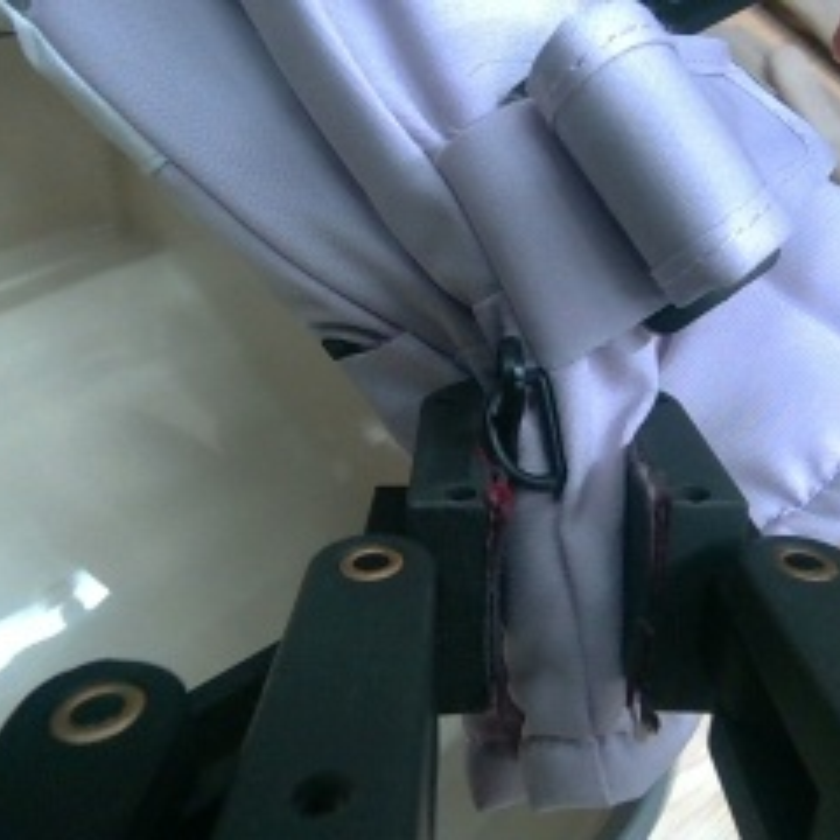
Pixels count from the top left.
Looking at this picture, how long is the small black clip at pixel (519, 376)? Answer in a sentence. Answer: I'd put the small black clip at pixel (519, 376) at 0.7 inches.
